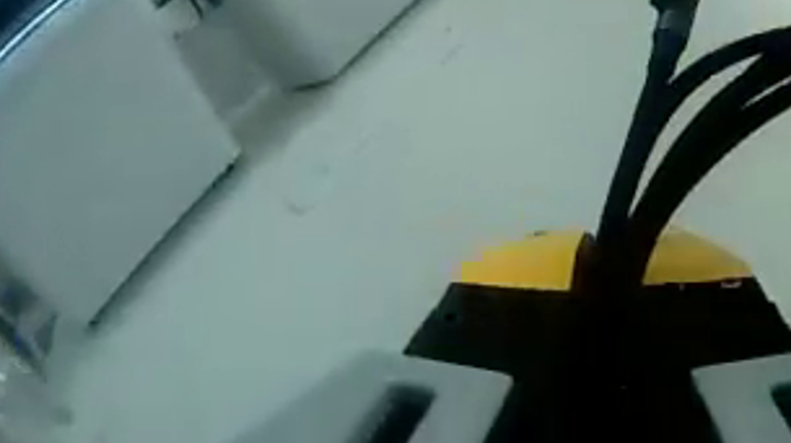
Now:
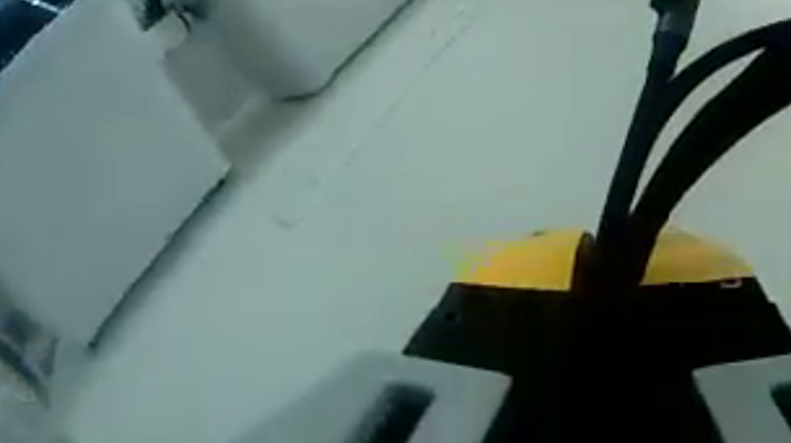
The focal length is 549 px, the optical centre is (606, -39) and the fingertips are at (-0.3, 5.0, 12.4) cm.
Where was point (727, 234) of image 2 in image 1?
[726, 235]
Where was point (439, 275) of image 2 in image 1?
[441, 274]
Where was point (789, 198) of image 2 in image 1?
[787, 201]
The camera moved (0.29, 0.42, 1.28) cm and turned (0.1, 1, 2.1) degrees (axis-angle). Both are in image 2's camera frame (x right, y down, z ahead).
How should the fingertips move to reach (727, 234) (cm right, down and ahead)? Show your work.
Same point in image 1: (726, 235)
Lens distortion: too large to triangulate
Depth ≈ 17.0 cm
Right of the camera ≈ 4.2 cm
Down from the camera ≈ 9.5 cm
From the fingertips = (right, down, depth) − fingertips = (4.2, 9.5, 17.0) − (-0.3, 5.0, 12.4) = (4.5, 4.5, 4.6) cm
Would the fingertips close on that exact spot? no
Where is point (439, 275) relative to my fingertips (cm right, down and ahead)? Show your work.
Same point in image 1: (441, 274)
Lens distortion: too large to triangulate
Depth ≈ 21.9 cm
Right of the camera ≈ -7.9 cm
Down from the camera ≈ 14.8 cm
From the fingertips = (right, down, depth) − fingertips = (-7.9, 14.8, 21.9) − (-0.3, 5.0, 12.4) = (-7.6, 9.8, 9.5) cm
Would the fingertips close on that exact spot? no
